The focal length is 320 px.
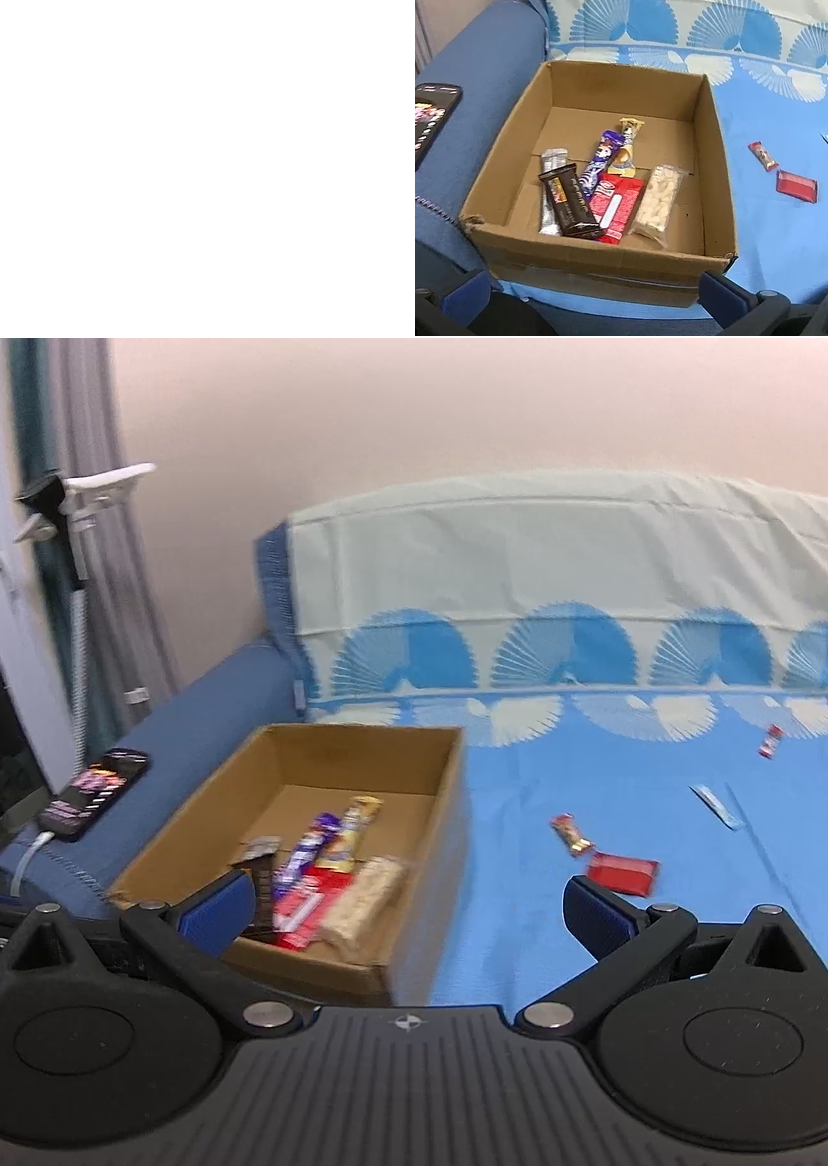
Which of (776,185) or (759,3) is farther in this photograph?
(759,3)

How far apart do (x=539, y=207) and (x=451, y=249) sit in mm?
159

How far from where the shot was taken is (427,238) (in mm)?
276

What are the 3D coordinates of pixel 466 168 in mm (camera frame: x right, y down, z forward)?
(-183, -2, 352)

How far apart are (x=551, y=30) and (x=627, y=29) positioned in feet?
0.635

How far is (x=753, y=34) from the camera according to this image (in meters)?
0.771

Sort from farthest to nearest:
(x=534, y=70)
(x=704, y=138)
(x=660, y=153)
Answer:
1. (x=534, y=70)
2. (x=660, y=153)
3. (x=704, y=138)

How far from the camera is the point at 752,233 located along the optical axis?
0.454 metres

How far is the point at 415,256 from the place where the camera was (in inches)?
11.48

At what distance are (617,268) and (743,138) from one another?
0.417 m

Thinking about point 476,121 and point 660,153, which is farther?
point 660,153

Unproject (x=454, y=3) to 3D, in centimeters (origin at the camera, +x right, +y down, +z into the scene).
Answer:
(-54.9, -57.5, 87.9)

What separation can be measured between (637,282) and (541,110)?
0.341 metres

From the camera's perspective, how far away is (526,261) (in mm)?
336

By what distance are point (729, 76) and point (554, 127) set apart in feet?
1.559

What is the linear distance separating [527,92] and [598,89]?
0.147 m

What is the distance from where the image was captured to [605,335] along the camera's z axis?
363 millimetres

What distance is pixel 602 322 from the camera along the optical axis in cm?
36.6

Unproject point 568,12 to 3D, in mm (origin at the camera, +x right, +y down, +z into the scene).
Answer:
(-126, -392, 729)

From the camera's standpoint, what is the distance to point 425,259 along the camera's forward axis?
0.965 ft

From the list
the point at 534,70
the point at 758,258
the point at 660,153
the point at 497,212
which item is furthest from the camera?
the point at 534,70

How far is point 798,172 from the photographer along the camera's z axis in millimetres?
551

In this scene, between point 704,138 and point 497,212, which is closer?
point 497,212
